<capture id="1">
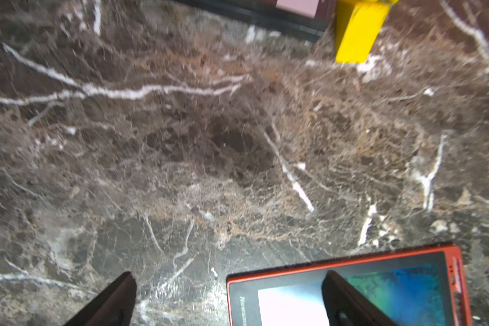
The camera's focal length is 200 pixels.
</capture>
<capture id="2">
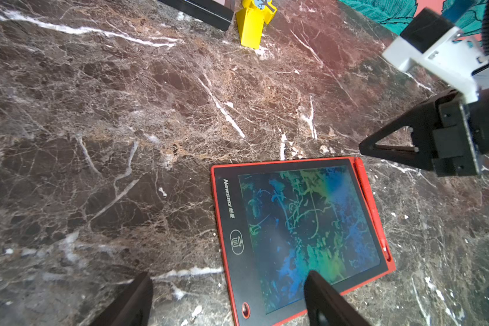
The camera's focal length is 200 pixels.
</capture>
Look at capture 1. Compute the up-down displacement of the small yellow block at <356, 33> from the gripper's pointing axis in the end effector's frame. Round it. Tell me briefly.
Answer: Just 11 cm up.
